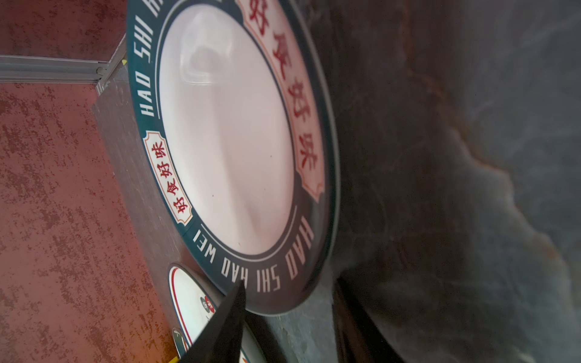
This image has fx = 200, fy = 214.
Measured in 3D, the distance from the dark-rimmed lettered plate @ [226, 141] to point [194, 32] is 2.0in.
From point [443, 262] to point [95, 31] it is 18.5in.
The camera is separated from point [346, 130] by 2.9in.
In this image, the depth of the dark-rimmed lettered plate @ [226, 141] is roughly 4.4in.
From the look of it, point [405, 249] is 2.7in from the camera.
The front-to-back separation from point [395, 243] back to point [95, 31] is 9.1in.
Seen from the camera, of point [360, 178] and point [194, 32] the further one is point [194, 32].
Point [443, 262] sits 2.5in from the camera.
